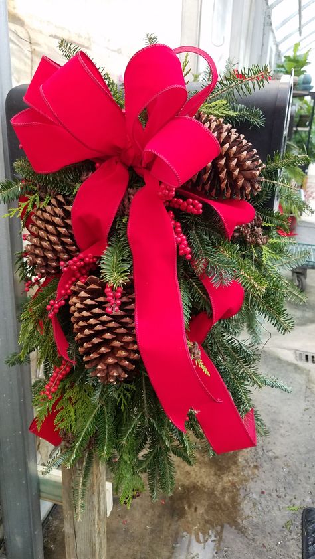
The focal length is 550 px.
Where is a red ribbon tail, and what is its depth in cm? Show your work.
Pixel: (223, 415)
Opposite edges: (201, 348), (236, 449)
Apparent size = sqrt((236 - 201)**2 + (449 - 348)**2) = 107 px
Actual size ~ 17.5 cm
Distance = focal length * actual size / apparent size = 550 * 17.5 / 107 = 90.0 cm
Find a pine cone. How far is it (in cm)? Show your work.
Pixel: (105, 331)
Opposite edges: (89, 277), (119, 380)
Apparent size = sqrt((119 - 89)**2 + (380 - 277)**2) = 107 px
Actual size ~ 14.5 cm
Distance = focal length * actual size / apparent size = 550 * 14.5 / 107 = 74.5 cm
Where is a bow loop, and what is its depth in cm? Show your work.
Pixel: (153, 91)
Opposite edges: (141, 148), (162, 44)
Apparent size = sqrt((162 - 141)**2 + (148 - 44)**2) = 106 px
Actual size ~ 13.6 cm
Distance = focal length * actual size / apparent size = 550 * 13.6 / 106 = 70.6 cm
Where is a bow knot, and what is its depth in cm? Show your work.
Pixel: (131, 156)
Opposite edges: (127, 136), (136, 171)
Apparent size = sqrt((136 - 127)**2 + (171 - 136)**2) = 36 px
Actual size ~ 5.2 cm
Distance = focal length * actual size / apparent size = 550 * 5.2 / 36 = 79.4 cm
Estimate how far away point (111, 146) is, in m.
0.771
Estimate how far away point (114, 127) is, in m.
0.752
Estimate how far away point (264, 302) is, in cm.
83.9
